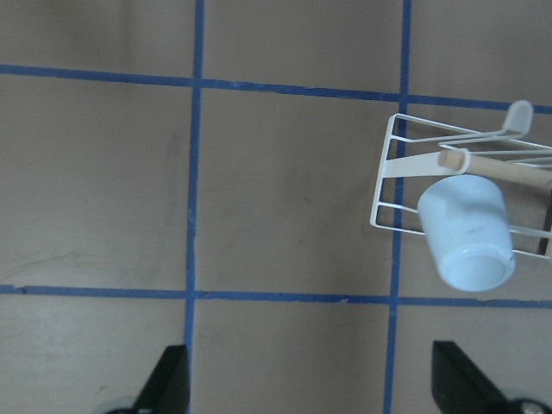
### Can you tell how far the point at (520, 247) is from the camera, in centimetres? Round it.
49

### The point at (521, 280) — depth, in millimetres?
490

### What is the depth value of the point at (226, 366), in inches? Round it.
18

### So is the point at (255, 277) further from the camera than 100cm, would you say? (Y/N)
N

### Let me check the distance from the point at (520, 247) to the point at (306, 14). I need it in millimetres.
377

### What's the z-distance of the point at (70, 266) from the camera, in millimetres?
442

